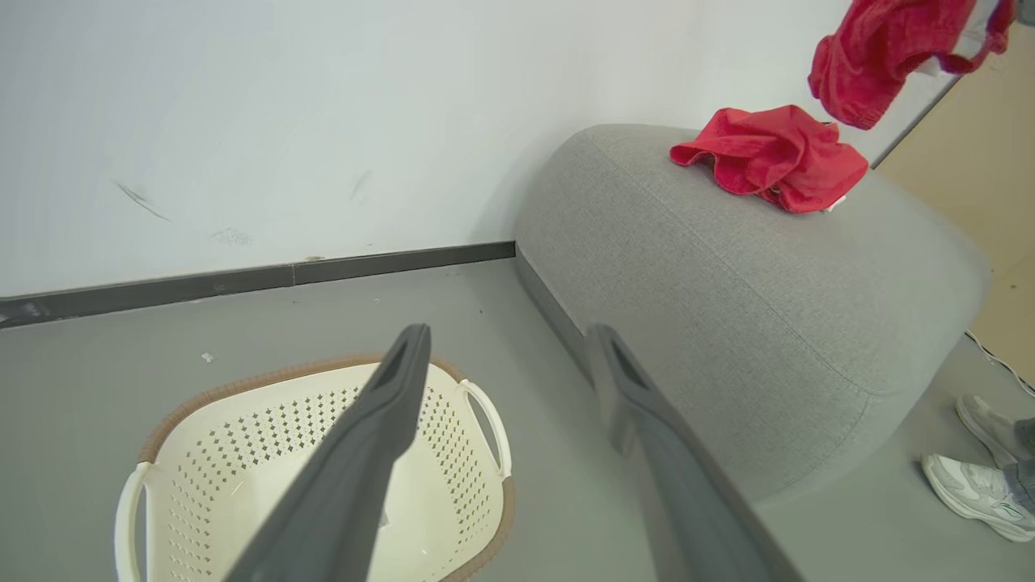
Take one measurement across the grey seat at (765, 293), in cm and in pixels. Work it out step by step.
Physical size: about 51.6 cm
Opposite edges: (574, 136), (909, 411)
Apparent size = sqrt((909 - 574)^2 + (411 - 136)^2) = 433 px
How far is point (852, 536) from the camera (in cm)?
64.5
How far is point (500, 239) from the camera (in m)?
0.803
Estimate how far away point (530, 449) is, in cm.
56.7
